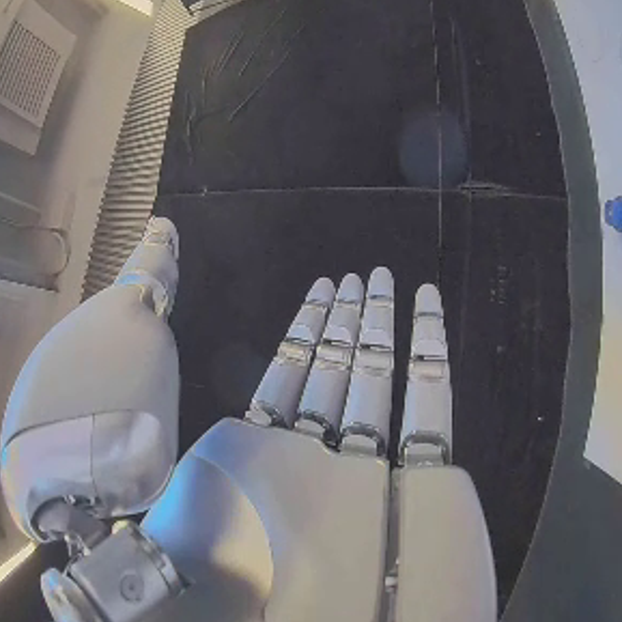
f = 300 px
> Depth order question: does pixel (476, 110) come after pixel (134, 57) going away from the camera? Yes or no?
No.
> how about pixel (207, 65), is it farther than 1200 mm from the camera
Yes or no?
No.
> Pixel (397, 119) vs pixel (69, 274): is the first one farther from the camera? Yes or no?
No.
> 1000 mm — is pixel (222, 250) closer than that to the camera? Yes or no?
Yes.
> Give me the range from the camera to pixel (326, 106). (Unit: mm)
737 mm.
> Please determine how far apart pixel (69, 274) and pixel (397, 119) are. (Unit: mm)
1380 mm.
